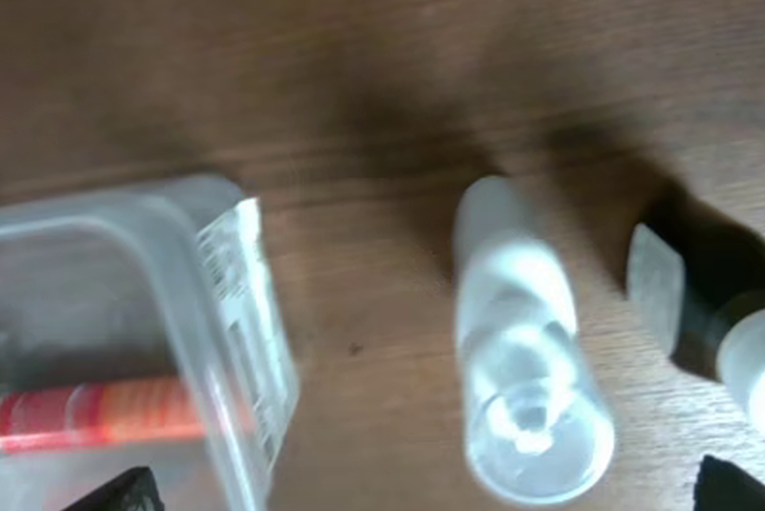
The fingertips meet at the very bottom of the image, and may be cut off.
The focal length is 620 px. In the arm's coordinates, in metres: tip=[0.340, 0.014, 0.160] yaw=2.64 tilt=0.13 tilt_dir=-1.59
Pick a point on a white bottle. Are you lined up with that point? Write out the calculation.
White bottle: pixel (538, 422)
Spot straight below the gripper: (430, 231)
Error right in the image ≈ 0.026 m
Error up in the image ≈ -0.005 m
Image right, in the arm's axes = (cos(yaw), sin(yaw)) = (cos(2.64), sin(2.64)) = (-0.877, 0.481)
Image up, in the arm's axes = (-sin(yaw), cos(yaw)) = (-0.481, -0.877)
Move = error right × image right + error up × image up = 0.026 × (-0.877, 0.481) + (-0.005) × (-0.481, -0.877) = (-0.020, 0.017) m
Goal = tip + move = (0.340, 0.014) + (-0.020, 0.017) = (0.320, 0.031) m
Length of the move = √((-0.020)² + 0.017²) = 0.026 m
Lined up (within 0.02 m)? 0.026 ≥ 0.02, so no
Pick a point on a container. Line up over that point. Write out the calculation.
Container: pixel (106, 286)
Spot straight below the gripper: (430, 231)
Error right in the image ≈ -0.143 m
Error up in the image ≈ -0.027 m
Image right, in the arm's axes = (cos(yaw), sin(yaw)) = (cos(2.64), sin(2.64)) = (-0.877, 0.481)
Image up, in the arm's axes = (-sin(yaw), cos(yaw)) = (-0.481, -0.877)
Move = error right × image right + error up × image up = -0.143 × (-0.877, 0.481) + (-0.027) × (-0.481, -0.877) = (0.138, -0.045) m
Goal = tip + move = (0.340, 0.014) + (0.138, -0.045) = (0.478, -0.031) m
Length of the move = √(0.138² + (-0.045)²) = 0.145 m
Lined up before the move (within 0.02 m)? 0.145 ≥ 0.02, so no
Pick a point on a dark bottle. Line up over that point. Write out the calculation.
Dark bottle: pixel (708, 286)
Spot straight below the gripper: (430, 231)
Error right in the image ≈ 0.084 m
Error up in the image ≈ 0.004 m
Image right, in the arm's axes = (cos(yaw), sin(yaw)) = (cos(2.64), sin(2.64)) = (-0.877, 0.481)
Image up, in the arm's axes = (-sin(yaw), cos(yaw)) = (-0.481, -0.877)
Move = error right × image right + error up × image up = 0.084 × (-0.877, 0.481) + 0.004 × (-0.481, -0.877) = (-0.076, 0.037) m
Goal = tip + move = (0.340, 0.014) + (-0.076, 0.037) = (0.264, 0.051) m
Length of the move = √((-0.076)² + 0.037²) = 0.085 m
Lined up before the move (within 0.02 m)? 0.085 ≥ 0.02, so no
